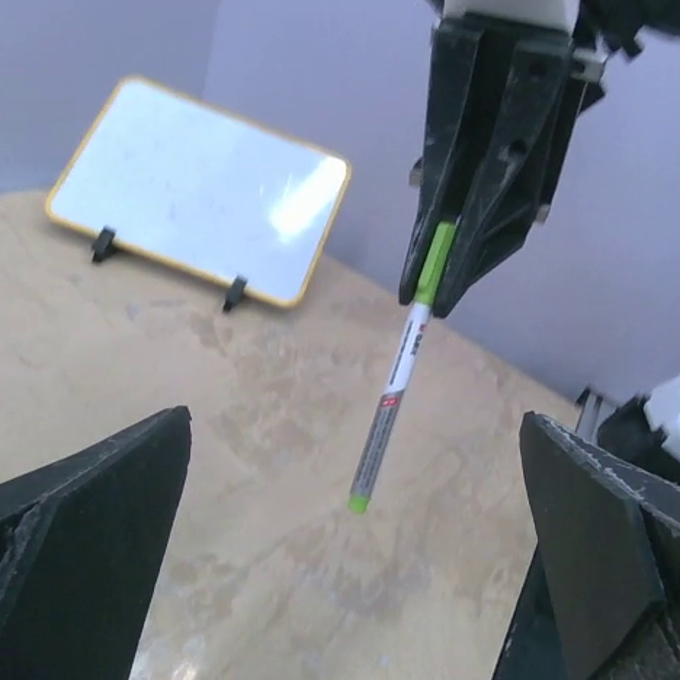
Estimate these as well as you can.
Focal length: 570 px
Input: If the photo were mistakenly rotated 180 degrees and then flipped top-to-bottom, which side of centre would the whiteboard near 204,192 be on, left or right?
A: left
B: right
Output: B
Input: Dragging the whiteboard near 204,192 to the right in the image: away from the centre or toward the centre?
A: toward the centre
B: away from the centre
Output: A
